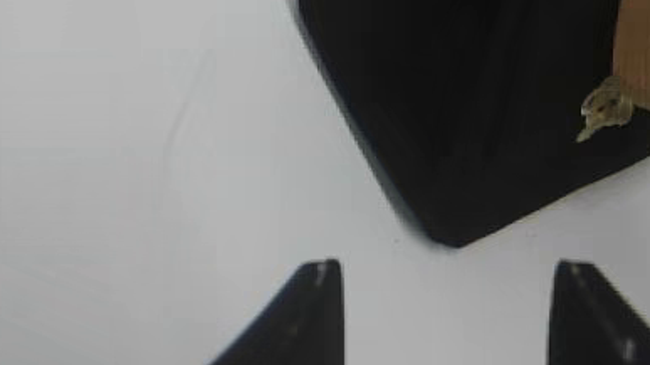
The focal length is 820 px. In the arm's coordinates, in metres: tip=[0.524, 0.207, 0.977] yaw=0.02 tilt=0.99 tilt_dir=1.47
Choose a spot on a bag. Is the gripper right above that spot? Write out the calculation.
Bag: pixel (466, 12)
Spot straight below the gripper: below the picture
Offset right in the picture ≈ 0.035 m
Offset up in the picture ≈ 0.179 m
Picture right, in the arm's axes = (cos(yaw), sin(yaw)) = (cos(0.02), sin(0.02)) = (1.000, 0.020)
Picture up, in the arm's axes = (-sin(yaw), cos(yaw)) = (-0.020, 1.000)
Move = offset right × picture right + offset up × picture up = 0.035 × (1.000, 0.020) + 0.179 × (-0.020, 1.000) = (0.031, 0.180) m
Goal = tip + move = (0.524, 0.207) + (0.031, 0.180) = (0.555, 0.387) m
Length of the move = √(0.031² + 0.180²) = 0.183 m
Lined up (within 0.02 m)? 0.183 ≥ 0.02, so no
